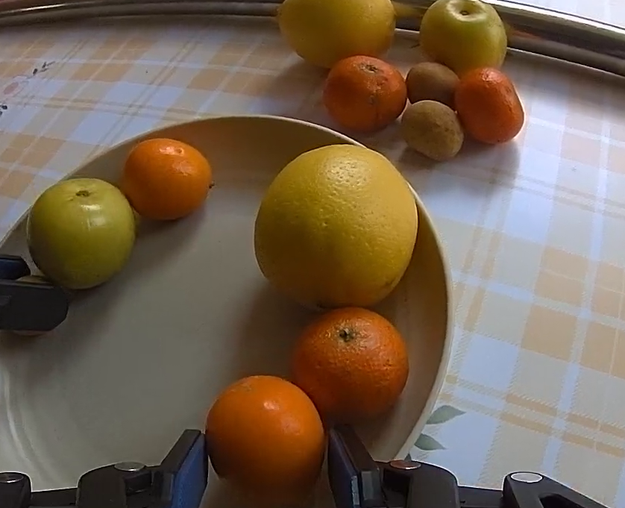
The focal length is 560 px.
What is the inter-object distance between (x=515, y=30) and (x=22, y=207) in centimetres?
29.3

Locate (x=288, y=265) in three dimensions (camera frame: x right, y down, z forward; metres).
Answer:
(-0.008, 0.004, 0.183)

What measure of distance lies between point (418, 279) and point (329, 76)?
0.120 meters

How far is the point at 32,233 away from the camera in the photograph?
20.6 centimetres

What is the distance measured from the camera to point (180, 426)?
0.190 metres

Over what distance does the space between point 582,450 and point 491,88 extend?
0.509 ft

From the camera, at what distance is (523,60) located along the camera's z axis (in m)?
0.292

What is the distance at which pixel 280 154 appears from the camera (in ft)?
0.805

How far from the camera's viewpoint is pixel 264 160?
249mm

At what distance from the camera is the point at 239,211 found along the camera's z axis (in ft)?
0.805

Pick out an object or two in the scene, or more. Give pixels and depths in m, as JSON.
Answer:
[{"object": "dimpled round mandarin", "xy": [266, 437], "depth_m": 0.128}]

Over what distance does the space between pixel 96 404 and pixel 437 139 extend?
0.597 feet

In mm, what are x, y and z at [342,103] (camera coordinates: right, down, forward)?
(15, -71, 258)

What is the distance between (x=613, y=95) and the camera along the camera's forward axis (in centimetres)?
26.7

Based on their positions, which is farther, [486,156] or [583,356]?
[486,156]

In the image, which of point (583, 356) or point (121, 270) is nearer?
point (583, 356)

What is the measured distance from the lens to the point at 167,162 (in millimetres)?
228

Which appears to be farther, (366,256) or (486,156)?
(486,156)
